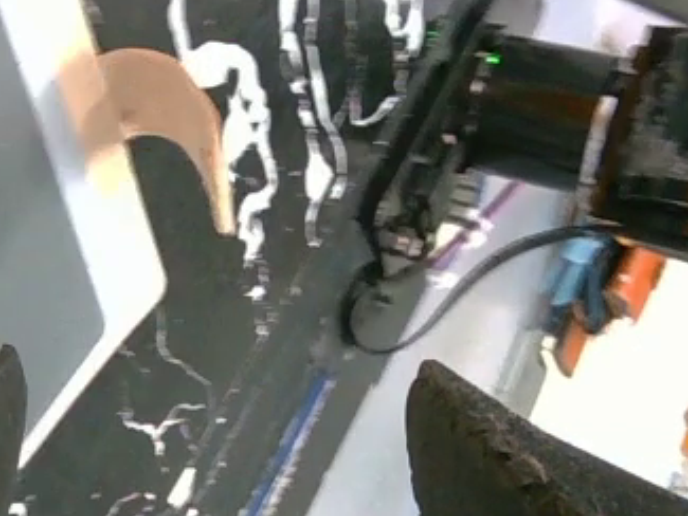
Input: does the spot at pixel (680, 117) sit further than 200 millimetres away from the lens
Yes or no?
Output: Yes.
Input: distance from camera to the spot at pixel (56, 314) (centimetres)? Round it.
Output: 19 centimetres.
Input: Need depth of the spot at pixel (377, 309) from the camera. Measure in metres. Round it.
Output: 0.40 metres.
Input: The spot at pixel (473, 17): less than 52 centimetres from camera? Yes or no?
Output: Yes.
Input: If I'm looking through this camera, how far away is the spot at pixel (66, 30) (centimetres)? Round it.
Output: 17 centimetres.
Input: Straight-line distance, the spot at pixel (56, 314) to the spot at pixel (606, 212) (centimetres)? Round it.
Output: 26 centimetres.
